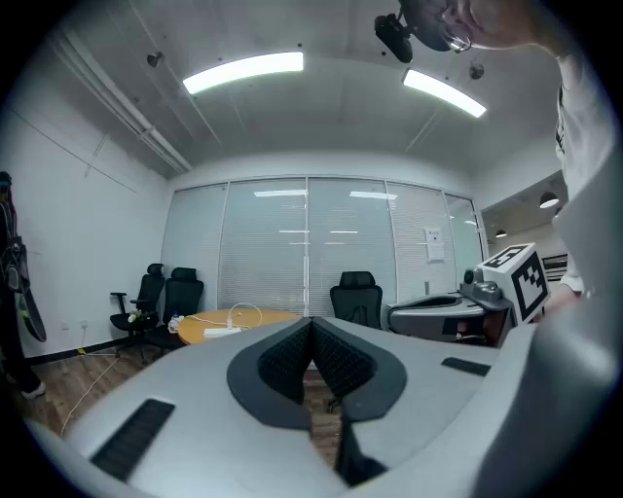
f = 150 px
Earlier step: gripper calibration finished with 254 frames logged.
Prompt: Where along the depth axis is point (x=386, y=281), counting from the camera? (in meters) Round it. Tell me briefly.
Response: The camera is 1.6 metres from point (x=386, y=281).

Prompt: Which one is deeper in the image, point (x=382, y=175) or point (x=221, y=290)? Tell me briefly.
Response: Point (x=382, y=175) is the more distant one.

Prompt: camera distance: point (x=373, y=155) less than point (x=217, y=277)?
Response: no

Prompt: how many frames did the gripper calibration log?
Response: It logged 254 frames.

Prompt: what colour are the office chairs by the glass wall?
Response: The office chairs are black.

Prompt: Say whether point (x=346, y=266) sits closer to the lens than the table @ (x=256, y=318) does.
Response: no

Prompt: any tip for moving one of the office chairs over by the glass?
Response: Push it slowly by the backrest and keep it clear of the cable on the floor.

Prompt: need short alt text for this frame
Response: Fisheye gripper view of an office meeting room

